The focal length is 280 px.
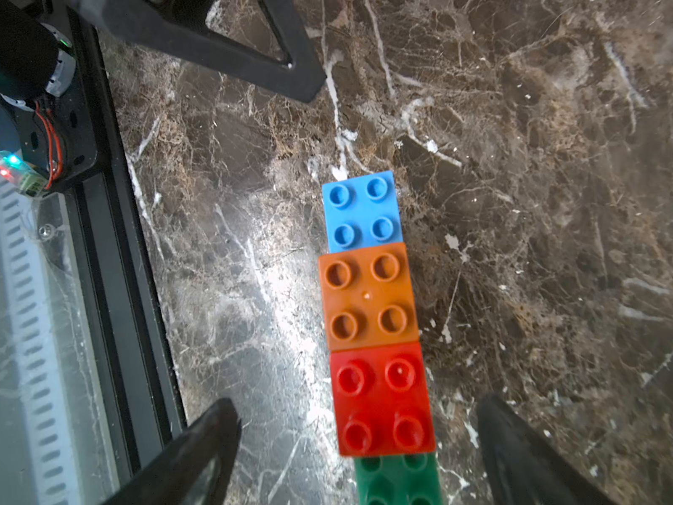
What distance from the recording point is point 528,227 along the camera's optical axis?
0.568 ft

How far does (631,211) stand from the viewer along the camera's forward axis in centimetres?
16.1

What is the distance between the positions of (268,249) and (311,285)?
0.135 ft

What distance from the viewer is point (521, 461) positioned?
68 millimetres

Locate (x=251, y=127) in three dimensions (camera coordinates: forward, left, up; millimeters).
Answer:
(225, 65, 91)

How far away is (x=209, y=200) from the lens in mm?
227

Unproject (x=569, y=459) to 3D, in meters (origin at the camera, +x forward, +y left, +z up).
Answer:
(0.156, -0.136, -0.113)

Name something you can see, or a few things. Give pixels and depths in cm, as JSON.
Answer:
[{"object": "green brick", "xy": [397, 481], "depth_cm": 9.9}, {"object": "orange brick", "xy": [366, 297], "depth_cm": 9.3}, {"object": "blue brick", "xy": [362, 212], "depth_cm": 11.8}]

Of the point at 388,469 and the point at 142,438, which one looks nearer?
the point at 388,469

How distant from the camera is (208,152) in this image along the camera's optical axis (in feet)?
0.761

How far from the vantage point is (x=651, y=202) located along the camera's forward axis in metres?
0.159

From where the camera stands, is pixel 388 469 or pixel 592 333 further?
pixel 592 333

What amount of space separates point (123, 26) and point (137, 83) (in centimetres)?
19.5

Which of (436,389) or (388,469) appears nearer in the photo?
(388,469)

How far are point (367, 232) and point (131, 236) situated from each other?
0.699 ft

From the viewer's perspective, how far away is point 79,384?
9.02 inches

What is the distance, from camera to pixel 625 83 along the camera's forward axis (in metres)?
0.169

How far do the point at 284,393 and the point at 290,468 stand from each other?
0.045 meters
